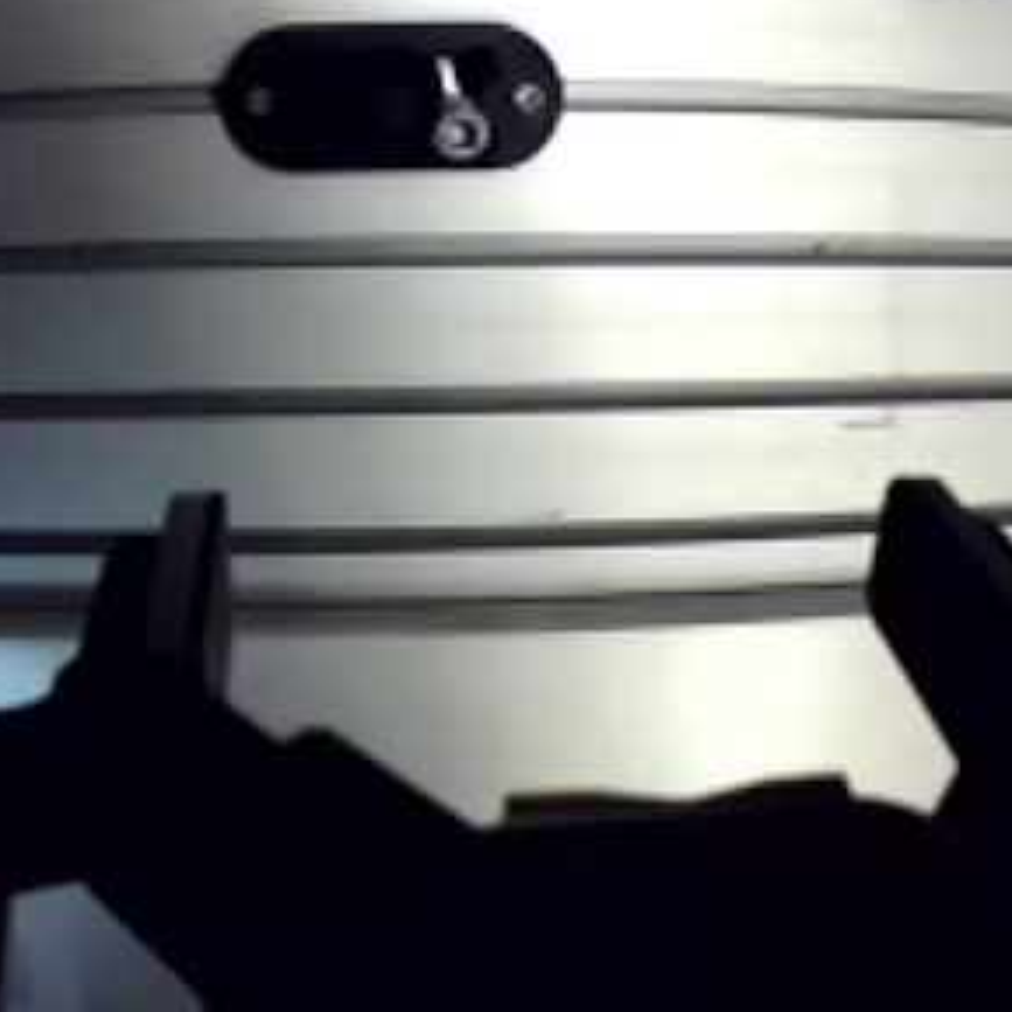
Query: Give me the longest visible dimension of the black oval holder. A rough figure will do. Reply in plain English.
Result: That's around 11 cm.
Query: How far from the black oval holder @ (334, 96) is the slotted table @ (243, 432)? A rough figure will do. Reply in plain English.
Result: Somewhere around 12 cm.
